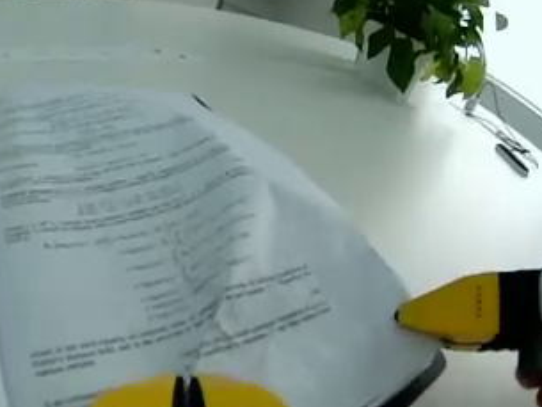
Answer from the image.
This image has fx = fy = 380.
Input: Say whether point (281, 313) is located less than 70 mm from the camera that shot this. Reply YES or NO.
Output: NO
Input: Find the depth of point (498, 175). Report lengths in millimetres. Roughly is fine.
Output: 569 mm
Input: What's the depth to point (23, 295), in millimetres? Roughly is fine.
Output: 115 mm
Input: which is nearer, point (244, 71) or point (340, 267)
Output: Point (340, 267)
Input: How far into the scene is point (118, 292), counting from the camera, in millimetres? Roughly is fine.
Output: 133 mm
